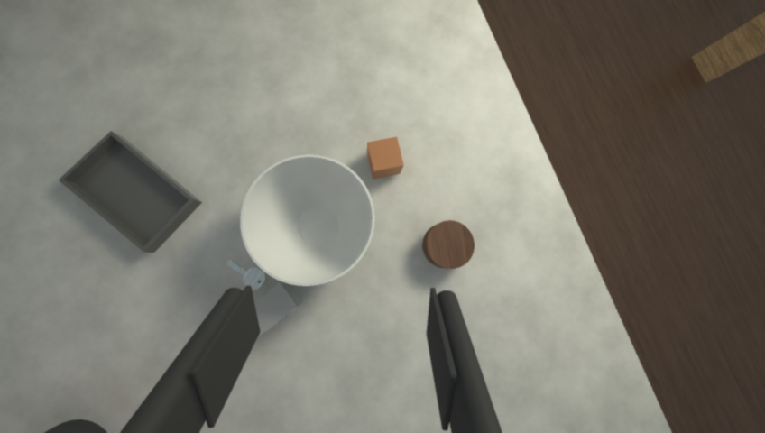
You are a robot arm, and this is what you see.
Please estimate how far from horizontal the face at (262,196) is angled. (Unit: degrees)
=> 72
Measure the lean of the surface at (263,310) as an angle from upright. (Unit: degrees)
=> 90
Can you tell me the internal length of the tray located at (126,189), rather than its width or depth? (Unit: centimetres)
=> 13
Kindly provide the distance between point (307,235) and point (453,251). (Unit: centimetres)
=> 19
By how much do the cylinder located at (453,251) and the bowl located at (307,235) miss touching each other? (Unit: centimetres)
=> 8
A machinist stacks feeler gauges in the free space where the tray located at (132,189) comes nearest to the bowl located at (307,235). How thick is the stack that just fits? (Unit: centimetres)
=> 9
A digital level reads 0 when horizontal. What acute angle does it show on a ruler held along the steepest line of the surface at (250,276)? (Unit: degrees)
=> 1
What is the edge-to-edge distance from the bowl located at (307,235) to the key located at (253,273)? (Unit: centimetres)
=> 4
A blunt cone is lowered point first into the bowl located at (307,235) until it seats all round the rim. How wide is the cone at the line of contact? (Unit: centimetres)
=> 14
